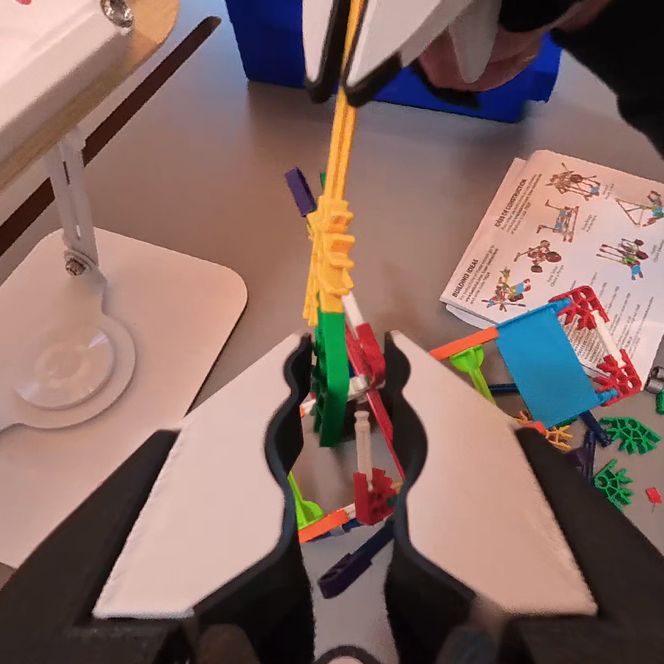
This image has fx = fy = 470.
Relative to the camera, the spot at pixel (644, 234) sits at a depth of 14.0 inches.
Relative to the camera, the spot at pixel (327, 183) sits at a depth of 5.3 inches.
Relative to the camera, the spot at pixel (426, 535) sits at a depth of 2.7 inches.
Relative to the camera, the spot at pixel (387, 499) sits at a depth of 7.6 inches.
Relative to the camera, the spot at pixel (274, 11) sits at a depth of 16.9 inches.
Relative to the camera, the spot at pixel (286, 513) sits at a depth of 2.9 inches.
